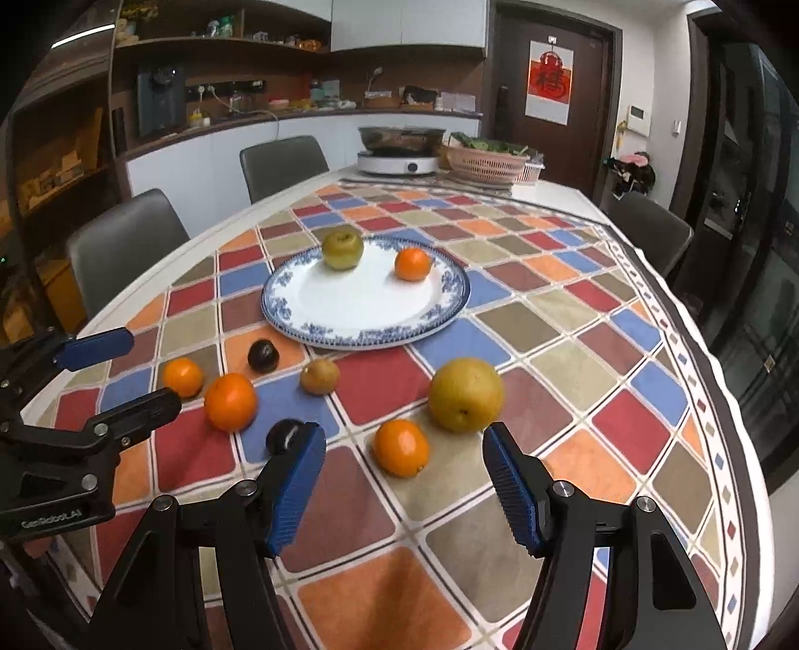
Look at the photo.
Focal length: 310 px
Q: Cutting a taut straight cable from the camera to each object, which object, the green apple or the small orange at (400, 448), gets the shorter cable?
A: the small orange
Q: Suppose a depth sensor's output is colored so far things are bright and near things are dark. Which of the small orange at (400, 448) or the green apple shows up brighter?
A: the green apple
